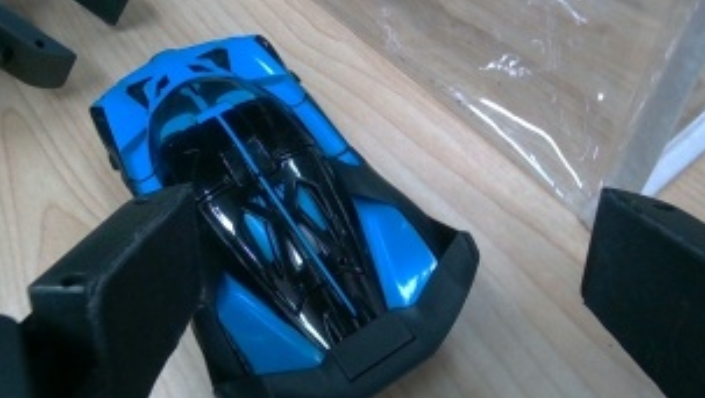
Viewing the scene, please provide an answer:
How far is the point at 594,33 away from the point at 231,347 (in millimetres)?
192

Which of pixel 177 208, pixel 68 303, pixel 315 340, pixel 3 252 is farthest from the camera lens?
pixel 3 252

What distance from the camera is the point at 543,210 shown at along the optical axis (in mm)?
165

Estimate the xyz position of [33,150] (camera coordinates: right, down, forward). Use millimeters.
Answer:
(-121, -19, 188)

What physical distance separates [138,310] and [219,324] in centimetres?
5.1

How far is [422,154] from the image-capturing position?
180 mm

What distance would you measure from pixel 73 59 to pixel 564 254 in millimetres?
182

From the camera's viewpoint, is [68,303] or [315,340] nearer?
[68,303]

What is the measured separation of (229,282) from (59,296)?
0.060m

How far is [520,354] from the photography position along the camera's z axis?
140 millimetres

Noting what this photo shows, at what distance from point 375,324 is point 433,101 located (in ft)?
0.354

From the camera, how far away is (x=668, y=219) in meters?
0.082

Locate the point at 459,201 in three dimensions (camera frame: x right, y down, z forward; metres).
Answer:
(0.035, 0.001, 0.169)

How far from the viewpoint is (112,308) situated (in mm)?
65

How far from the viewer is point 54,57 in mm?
176

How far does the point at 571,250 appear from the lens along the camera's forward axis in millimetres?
157

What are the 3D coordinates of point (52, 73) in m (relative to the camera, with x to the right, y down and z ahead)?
(-0.111, -0.046, 0.182)

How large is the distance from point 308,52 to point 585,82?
4.39 inches

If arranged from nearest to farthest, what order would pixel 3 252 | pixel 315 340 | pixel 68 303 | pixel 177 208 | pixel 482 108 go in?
pixel 68 303 → pixel 177 208 → pixel 315 340 → pixel 3 252 → pixel 482 108

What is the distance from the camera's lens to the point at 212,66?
0.177 m

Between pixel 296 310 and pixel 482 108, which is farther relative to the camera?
pixel 482 108

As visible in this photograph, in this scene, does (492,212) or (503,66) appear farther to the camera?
(503,66)

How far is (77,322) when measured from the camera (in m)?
0.062
